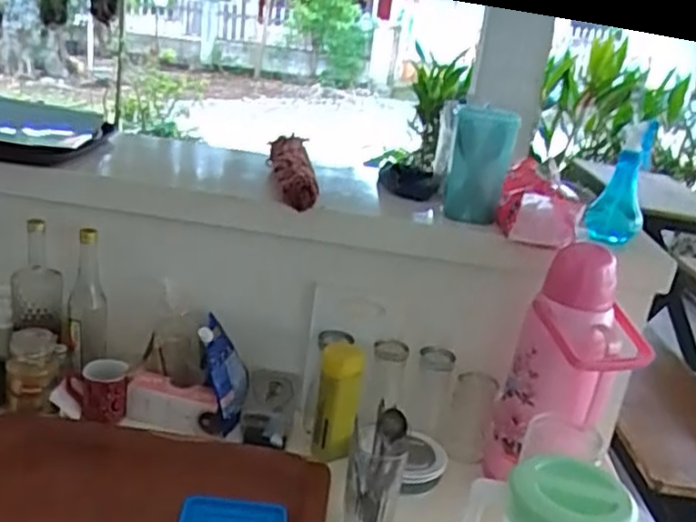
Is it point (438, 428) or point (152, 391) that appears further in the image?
point (438, 428)

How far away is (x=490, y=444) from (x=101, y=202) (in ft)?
2.355

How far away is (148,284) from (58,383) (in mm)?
212

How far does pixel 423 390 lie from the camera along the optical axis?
115.4 centimetres

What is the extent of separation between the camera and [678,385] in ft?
6.913

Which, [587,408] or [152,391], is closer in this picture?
[587,408]

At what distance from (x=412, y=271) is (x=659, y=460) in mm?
990

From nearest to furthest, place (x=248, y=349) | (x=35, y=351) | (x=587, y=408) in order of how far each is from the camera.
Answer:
(x=587, y=408), (x=35, y=351), (x=248, y=349)

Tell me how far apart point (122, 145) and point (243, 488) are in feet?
2.257

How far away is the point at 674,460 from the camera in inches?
68.17

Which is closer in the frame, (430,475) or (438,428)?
(430,475)

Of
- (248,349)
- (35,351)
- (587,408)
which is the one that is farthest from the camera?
(248,349)

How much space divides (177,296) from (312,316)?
0.233 m

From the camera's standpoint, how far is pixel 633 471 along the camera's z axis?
160.3cm

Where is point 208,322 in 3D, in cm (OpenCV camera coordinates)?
(-22.5, 9.9, 113.1)

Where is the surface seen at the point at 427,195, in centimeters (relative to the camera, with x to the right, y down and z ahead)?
(13.6, -11.3, 121.4)

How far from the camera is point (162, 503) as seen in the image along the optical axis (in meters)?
0.939

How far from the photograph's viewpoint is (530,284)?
108.2 centimetres

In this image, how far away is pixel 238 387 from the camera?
3.775 feet

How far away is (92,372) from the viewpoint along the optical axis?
1.101 meters

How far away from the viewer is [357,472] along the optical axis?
0.918 meters

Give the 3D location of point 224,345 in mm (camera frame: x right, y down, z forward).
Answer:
(-203, 138, 1148)

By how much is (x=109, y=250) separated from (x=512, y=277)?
0.654m
